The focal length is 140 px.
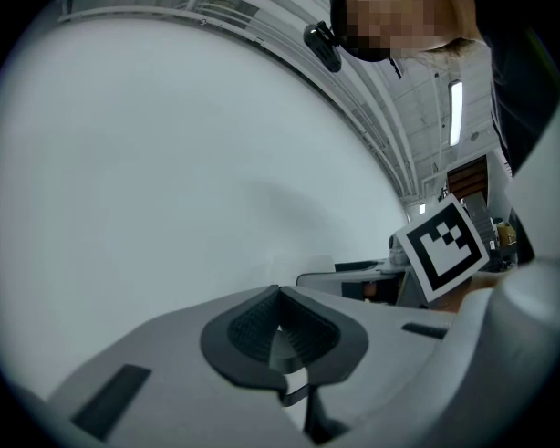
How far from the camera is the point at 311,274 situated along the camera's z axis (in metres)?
0.170

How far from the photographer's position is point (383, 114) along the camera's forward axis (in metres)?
1.033

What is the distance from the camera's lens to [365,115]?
3.575ft

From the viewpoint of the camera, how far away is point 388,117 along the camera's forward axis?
104.7cm

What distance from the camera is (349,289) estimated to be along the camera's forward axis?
12.9 centimetres

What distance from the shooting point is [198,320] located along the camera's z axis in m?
0.055

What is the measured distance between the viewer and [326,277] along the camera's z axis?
15.0 centimetres

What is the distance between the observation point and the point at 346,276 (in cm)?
13.3

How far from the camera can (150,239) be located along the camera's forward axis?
124mm
